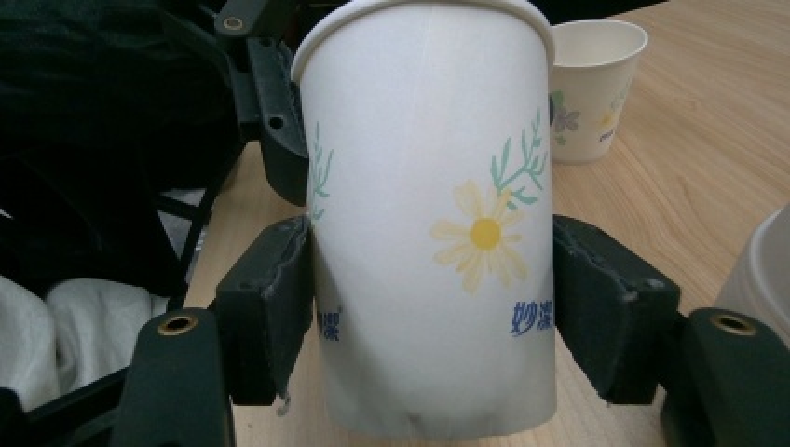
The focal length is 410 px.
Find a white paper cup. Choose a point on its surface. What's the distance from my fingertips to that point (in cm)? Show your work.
Where the fingertips would meet: at (426, 247), depth ≈ 11.2 cm
White paper cup: at (420, 73), depth ≈ 7.4 cm
Forward = object depth − fingertip depth = 7.4 − 11.2 = -3.8 cm
Right of the fingertips ≈ -0.4 cm
Down from the fingertips ≈ -3.4 cm
Straight-line distance = √(forward² + right² + down²) = √((-3.8)² + (-0.4)² + (-3.4)²) = 5.1 cm
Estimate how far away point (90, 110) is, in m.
0.272
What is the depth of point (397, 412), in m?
0.072
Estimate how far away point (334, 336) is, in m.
0.081
